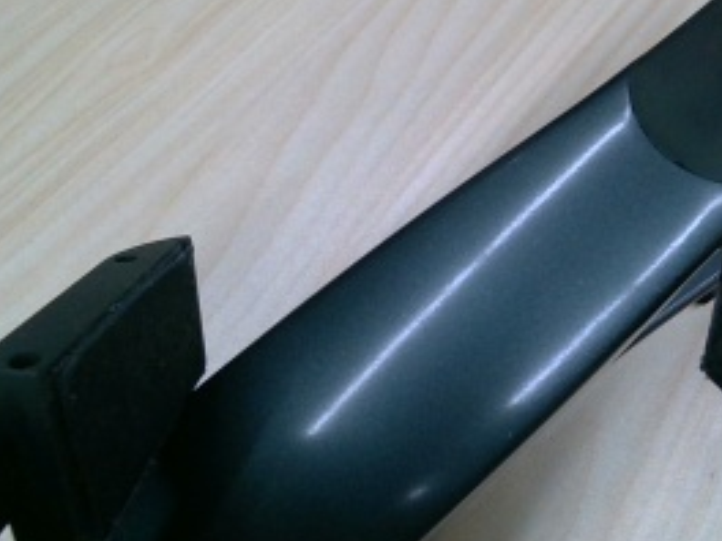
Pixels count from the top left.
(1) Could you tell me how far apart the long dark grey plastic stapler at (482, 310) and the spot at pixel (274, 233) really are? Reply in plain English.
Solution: As the crow flies, the long dark grey plastic stapler at (482, 310) to the spot at pixel (274, 233) is 4.0 inches.
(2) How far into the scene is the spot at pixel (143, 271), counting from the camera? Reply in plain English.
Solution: The distance between the lens and the spot at pixel (143, 271) is 3.4 inches.
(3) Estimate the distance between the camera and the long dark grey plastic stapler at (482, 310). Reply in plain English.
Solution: The long dark grey plastic stapler at (482, 310) appears at a camera distance of 3.5 inches.
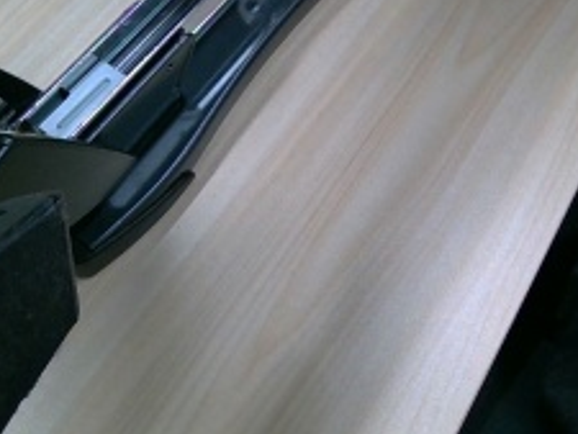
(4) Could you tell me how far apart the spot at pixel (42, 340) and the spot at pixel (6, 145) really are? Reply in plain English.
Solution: As the crow flies, the spot at pixel (42, 340) to the spot at pixel (6, 145) is 1.5 inches.
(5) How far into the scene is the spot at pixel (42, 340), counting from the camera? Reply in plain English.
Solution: The distance between the lens and the spot at pixel (42, 340) is 3.4 inches.
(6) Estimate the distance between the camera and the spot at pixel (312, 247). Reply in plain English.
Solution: The spot at pixel (312, 247) appears at a camera distance of 7.8 inches.
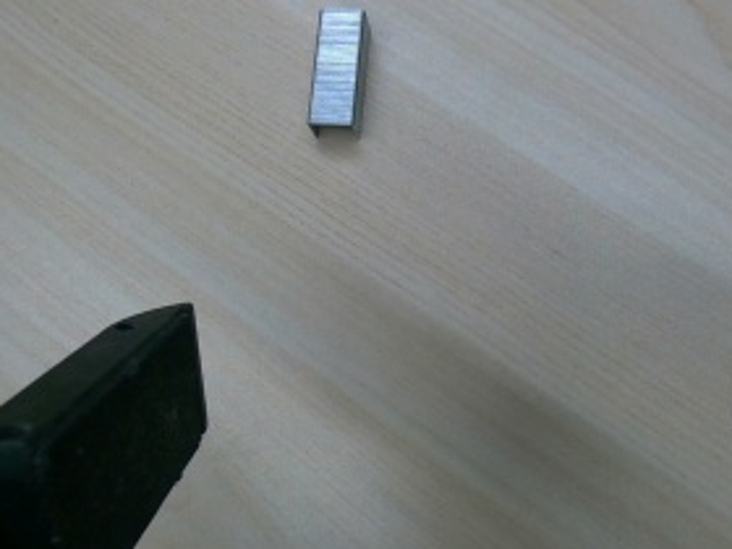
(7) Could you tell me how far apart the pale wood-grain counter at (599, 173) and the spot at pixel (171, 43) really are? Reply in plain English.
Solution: As the crow flies, the pale wood-grain counter at (599, 173) to the spot at pixel (171, 43) is 5.2 inches.
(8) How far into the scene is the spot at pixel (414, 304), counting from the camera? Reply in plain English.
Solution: The distance between the lens and the spot at pixel (414, 304) is 6.0 inches.
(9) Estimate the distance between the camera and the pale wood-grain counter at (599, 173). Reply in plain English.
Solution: The pale wood-grain counter at (599, 173) appears at a camera distance of 5.9 inches.
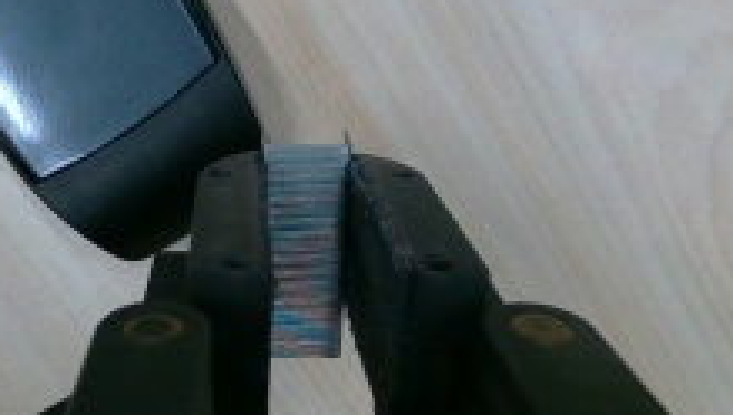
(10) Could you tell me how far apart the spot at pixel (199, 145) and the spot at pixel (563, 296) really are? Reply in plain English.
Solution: As the crow flies, the spot at pixel (199, 145) to the spot at pixel (563, 296) is 3.5 inches.
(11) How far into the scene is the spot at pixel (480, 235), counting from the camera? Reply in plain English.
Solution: The distance between the lens and the spot at pixel (480, 235) is 6.6 inches.
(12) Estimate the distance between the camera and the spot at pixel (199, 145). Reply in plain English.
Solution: The spot at pixel (199, 145) appears at a camera distance of 5.5 inches.
